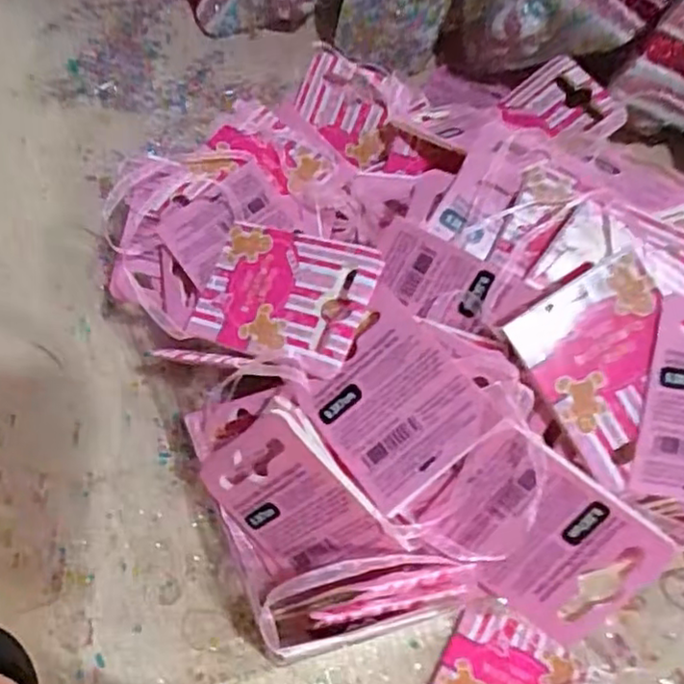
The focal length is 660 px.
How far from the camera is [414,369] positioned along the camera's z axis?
0.665 ft

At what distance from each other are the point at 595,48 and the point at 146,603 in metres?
0.32

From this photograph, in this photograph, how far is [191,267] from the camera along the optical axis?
0.777 ft

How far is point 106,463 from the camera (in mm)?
253

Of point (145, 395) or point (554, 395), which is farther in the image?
point (145, 395)

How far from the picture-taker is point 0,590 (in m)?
0.22

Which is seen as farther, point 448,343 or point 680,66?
point 680,66

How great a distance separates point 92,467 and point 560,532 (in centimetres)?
17.0

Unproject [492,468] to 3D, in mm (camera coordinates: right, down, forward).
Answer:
(42, 37, 197)

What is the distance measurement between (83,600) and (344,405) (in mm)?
120

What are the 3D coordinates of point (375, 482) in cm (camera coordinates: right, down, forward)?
(0.9, 4.2, 19.7)

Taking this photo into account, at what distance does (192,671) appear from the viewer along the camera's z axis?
21.8cm

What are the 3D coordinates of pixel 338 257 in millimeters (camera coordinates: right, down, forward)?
(-2, -27, 219)

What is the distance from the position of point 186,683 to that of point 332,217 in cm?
17.2

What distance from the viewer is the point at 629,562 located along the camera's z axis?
19.4 centimetres

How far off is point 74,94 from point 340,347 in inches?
9.92

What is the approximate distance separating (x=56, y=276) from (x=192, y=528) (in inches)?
5.33

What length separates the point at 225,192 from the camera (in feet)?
0.79

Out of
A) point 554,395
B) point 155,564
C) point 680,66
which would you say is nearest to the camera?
point 554,395

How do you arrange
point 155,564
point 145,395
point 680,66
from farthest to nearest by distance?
point 680,66
point 145,395
point 155,564

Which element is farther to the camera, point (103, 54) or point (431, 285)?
point (103, 54)

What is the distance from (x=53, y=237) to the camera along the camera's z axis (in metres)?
0.30

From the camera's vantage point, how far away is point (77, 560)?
0.761 ft
